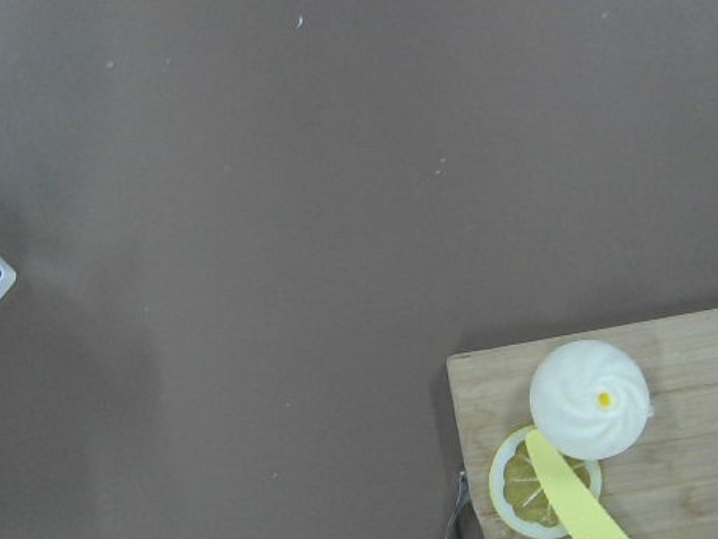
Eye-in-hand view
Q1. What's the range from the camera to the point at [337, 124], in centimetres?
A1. Estimated at 44 cm.

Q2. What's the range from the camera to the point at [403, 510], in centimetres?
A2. Estimated at 40 cm.

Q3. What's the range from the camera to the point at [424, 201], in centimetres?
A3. Estimated at 43 cm.

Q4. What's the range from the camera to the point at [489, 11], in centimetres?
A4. Estimated at 44 cm.

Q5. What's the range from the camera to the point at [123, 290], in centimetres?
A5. Estimated at 43 cm.

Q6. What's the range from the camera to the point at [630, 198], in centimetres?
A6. Estimated at 42 cm.

